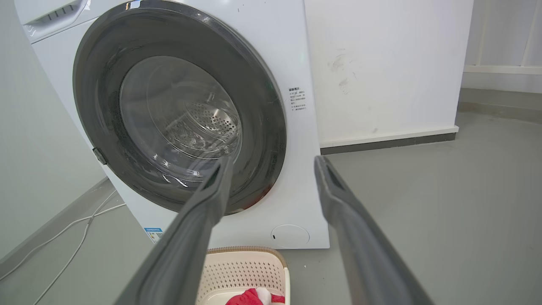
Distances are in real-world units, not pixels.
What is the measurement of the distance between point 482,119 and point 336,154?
32.73 inches

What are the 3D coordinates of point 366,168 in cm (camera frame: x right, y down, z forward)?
(45.8, 8.7, 97.8)

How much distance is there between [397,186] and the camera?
2.736 feet

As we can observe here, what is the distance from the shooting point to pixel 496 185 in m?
0.724

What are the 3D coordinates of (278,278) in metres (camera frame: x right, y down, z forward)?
(0.025, 0.329, 0.532)

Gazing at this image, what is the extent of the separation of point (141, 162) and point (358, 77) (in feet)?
2.963

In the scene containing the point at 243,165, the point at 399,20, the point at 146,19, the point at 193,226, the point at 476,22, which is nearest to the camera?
the point at 193,226

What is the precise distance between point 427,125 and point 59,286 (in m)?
1.700

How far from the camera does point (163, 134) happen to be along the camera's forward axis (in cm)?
57.7

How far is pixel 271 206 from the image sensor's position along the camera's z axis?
576 millimetres

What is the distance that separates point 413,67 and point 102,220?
1659 millimetres

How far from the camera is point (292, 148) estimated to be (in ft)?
1.562

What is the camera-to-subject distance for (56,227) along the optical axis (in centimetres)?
104.7

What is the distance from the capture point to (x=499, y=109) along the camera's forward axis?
1.136 m

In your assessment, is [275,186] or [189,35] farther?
[275,186]

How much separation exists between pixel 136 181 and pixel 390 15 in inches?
41.91

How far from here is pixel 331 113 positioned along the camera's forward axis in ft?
3.371

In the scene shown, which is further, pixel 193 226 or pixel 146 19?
pixel 146 19

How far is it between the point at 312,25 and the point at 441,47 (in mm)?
541

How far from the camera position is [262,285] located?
1.873 feet

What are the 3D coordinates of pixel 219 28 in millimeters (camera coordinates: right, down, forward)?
(-80, -195, 333)

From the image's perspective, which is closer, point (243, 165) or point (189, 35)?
point (189, 35)

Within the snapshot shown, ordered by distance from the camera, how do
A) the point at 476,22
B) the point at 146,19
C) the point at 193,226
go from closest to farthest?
the point at 193,226
the point at 146,19
the point at 476,22
